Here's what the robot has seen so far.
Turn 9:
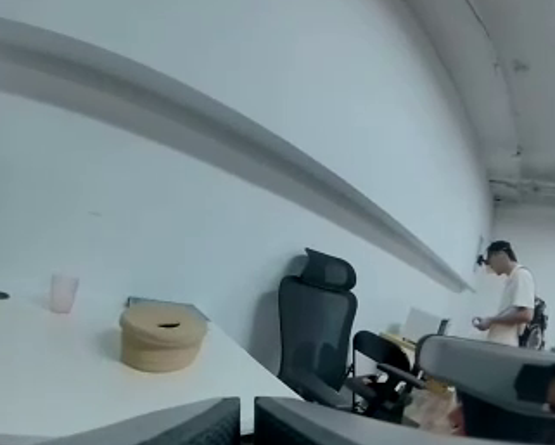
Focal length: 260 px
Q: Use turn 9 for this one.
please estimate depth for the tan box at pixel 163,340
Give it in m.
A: Approx. 0.460 meters.
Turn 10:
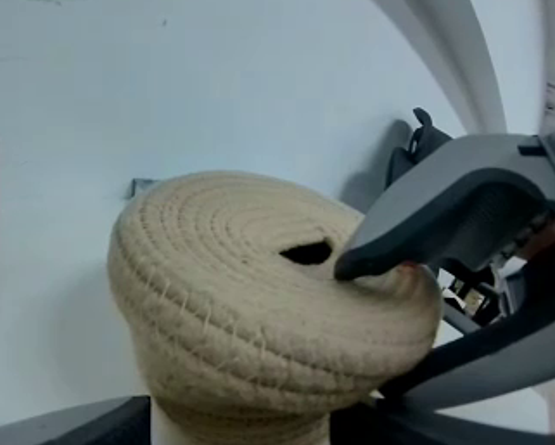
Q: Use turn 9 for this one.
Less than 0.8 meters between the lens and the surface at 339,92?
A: No.
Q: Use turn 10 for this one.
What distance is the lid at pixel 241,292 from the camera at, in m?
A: Approx. 0.070 meters.
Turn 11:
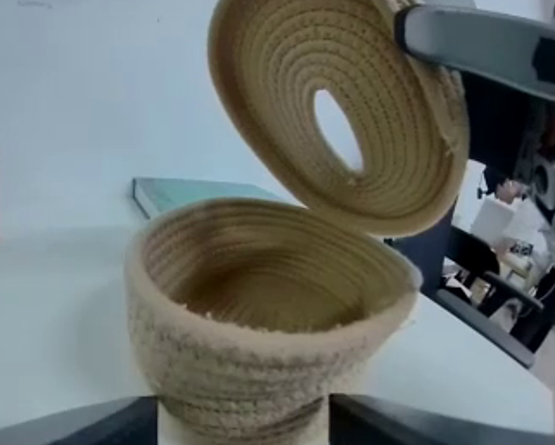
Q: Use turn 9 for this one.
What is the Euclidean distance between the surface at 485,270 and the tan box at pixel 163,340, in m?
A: Approx. 5.081 meters.
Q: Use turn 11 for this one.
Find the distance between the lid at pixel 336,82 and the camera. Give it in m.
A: Approx. 0.153 meters.
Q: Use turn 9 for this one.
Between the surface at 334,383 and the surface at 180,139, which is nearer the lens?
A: The surface at 180,139.
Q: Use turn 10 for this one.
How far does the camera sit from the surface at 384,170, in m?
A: Approx. 0.876 meters.
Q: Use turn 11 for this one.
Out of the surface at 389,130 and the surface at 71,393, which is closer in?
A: The surface at 71,393.
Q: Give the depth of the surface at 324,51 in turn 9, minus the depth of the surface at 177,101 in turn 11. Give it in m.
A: 0.724 meters.
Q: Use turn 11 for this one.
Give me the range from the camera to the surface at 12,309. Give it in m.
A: Approx. 0.130 meters.
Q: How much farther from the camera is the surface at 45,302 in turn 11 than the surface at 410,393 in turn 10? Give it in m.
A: 0.074 meters.
